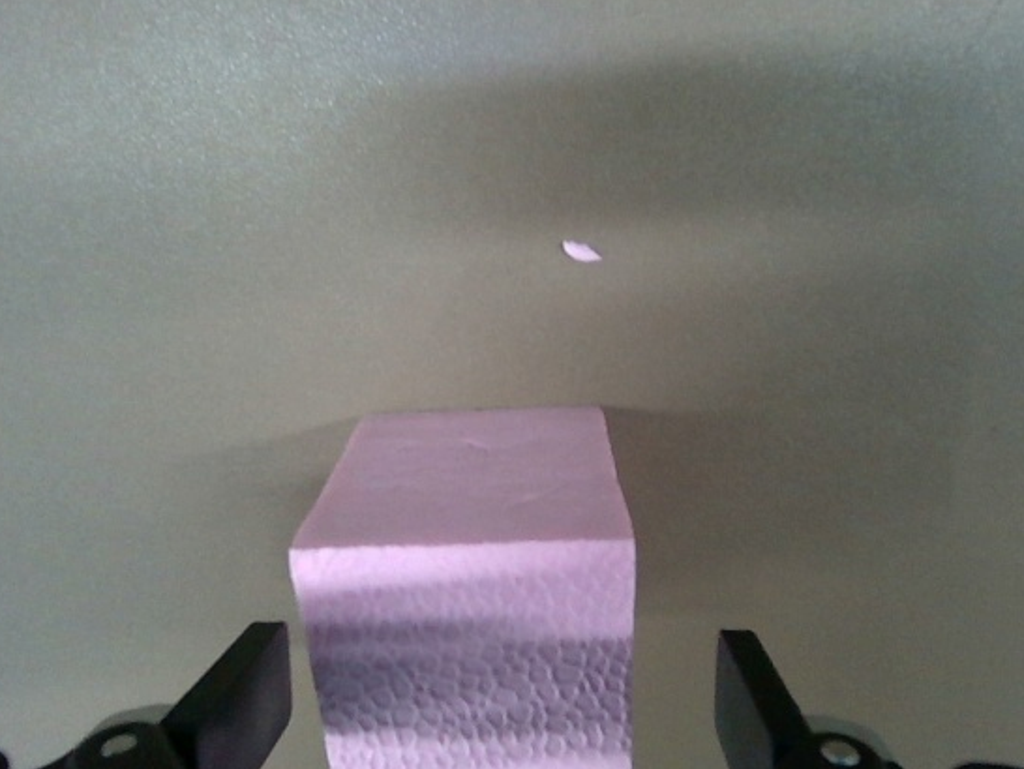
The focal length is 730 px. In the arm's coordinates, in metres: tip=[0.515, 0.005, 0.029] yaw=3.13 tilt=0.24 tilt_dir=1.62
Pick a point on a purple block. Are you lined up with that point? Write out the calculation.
Purple block: at (462, 556)
Spot straight below the gripper: (504, 665)
Offset right in the image ≈ -0.005 m
Offset up in the image ≈ 0.045 m
Image right, in the arm's axes = (cos(yaw), sin(yaw)) = (cos(3.13), sin(3.13)) = (-1.000, 0.012)
Image up, in the arm's axes = (-sin(yaw), cos(yaw)) = (-0.012, -1.000)
Move = offset right * image right + offset up * image up = -0.005 * (-1.000, 0.012) + 0.045 * (-0.012, -1.000) = (0.004, -0.045) m
Goal = tip + move = (0.515, 0.005) + (0.004, -0.045) = (0.519, -0.040) m
Distance to move = sqrt(0.004^2 + (-0.045)^2) = 0.045 m
Lined up (within 0.02 m)? 0.045 >= 0.02, so no
